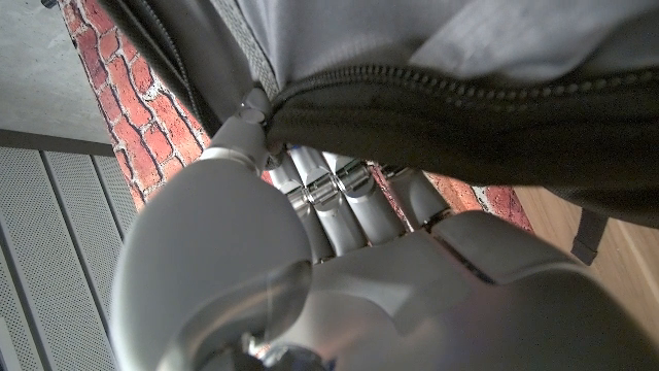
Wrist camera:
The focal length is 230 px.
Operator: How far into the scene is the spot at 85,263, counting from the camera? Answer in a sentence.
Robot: The distance from the camera to the spot at 85,263 is 103.2 cm.
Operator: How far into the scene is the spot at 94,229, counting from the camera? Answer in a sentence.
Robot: The distance from the camera to the spot at 94,229 is 110.8 cm.
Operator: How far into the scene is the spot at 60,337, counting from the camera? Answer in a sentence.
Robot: The distance from the camera to the spot at 60,337 is 88.1 cm.
